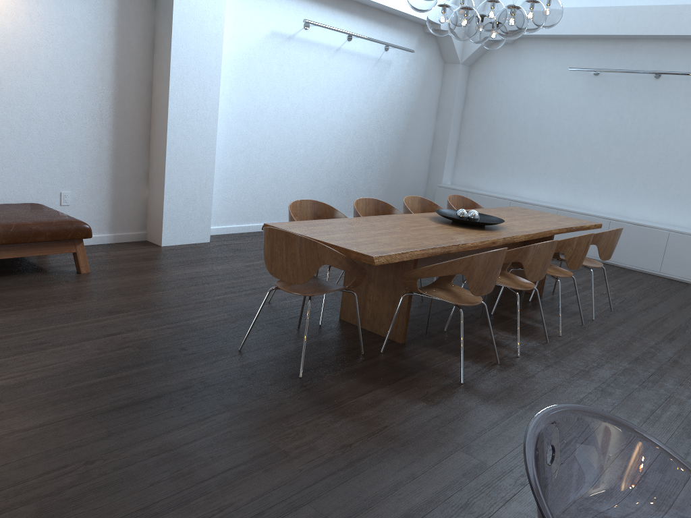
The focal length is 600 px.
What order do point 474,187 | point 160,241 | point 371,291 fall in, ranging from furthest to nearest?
1. point 474,187
2. point 160,241
3. point 371,291

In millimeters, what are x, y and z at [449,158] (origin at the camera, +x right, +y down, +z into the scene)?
(1725, -1669, 9901)

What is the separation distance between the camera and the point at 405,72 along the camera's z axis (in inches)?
353

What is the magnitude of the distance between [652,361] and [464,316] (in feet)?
4.73

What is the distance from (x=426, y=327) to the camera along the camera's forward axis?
443 centimetres

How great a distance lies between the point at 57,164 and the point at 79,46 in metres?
1.08

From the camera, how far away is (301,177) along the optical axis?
786cm

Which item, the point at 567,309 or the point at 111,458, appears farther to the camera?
the point at 567,309

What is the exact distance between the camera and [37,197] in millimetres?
5423

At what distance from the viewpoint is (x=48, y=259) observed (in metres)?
5.25

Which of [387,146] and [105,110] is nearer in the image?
[105,110]

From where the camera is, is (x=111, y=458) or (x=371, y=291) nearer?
(x=111, y=458)

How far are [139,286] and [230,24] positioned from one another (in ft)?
10.7

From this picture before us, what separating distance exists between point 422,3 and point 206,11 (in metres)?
2.56

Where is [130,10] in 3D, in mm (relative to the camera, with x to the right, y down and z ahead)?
(-2029, -2347, 5649)

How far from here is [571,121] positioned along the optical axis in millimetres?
8724

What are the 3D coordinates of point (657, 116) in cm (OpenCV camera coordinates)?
(416, -190, 798)

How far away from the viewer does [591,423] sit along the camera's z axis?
1196 millimetres

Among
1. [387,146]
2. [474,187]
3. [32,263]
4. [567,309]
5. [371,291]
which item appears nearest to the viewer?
[371,291]

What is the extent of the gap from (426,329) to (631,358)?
1584 millimetres

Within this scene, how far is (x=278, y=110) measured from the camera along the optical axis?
23.9ft

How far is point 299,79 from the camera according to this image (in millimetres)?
7438

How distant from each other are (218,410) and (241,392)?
9.1 inches
